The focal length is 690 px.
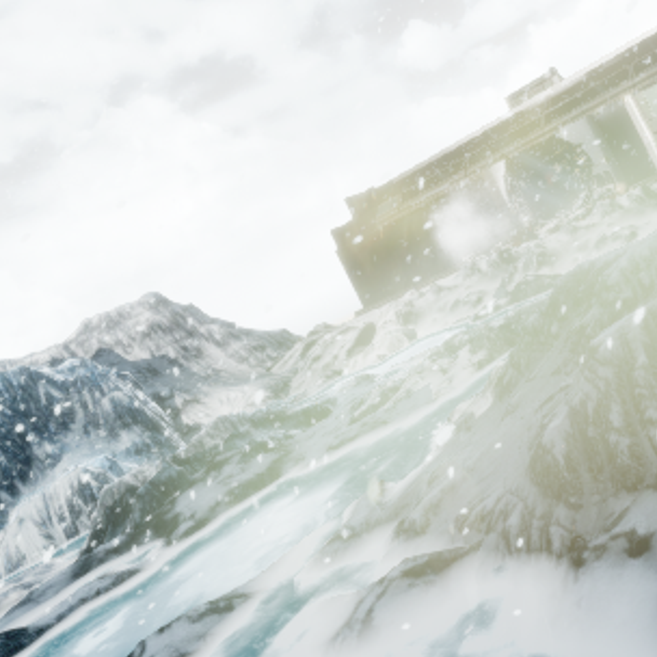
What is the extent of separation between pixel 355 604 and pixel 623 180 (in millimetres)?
18563

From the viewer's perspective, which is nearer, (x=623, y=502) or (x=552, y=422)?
(x=623, y=502)

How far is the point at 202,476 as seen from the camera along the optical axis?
14472 millimetres

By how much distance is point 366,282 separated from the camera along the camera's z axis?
29577 millimetres

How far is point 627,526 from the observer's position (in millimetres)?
4832

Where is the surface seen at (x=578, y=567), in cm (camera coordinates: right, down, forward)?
(179, 167, 498)

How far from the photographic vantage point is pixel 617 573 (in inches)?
184

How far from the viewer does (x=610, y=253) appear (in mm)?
7832

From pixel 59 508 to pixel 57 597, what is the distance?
5.89 m

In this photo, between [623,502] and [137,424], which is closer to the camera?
[623,502]

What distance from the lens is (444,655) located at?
5401mm

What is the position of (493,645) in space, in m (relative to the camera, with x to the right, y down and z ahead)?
(1.20, 2.17, 5.12)

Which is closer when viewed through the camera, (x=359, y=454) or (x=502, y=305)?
(x=359, y=454)

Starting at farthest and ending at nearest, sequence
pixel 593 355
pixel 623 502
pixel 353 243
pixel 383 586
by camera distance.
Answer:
pixel 353 243 → pixel 383 586 → pixel 593 355 → pixel 623 502

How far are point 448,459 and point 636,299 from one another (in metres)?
2.96

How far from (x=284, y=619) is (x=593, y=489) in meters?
3.88

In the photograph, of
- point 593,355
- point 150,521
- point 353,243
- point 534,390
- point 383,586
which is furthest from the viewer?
point 353,243

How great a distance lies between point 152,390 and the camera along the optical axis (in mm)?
26305

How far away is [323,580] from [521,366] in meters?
3.21

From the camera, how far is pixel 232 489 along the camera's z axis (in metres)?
13.1

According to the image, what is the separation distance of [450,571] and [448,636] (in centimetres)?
64

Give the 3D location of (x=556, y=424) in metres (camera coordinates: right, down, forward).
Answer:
(1.99, 0.82, 5.93)

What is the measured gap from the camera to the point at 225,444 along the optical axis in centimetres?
1538
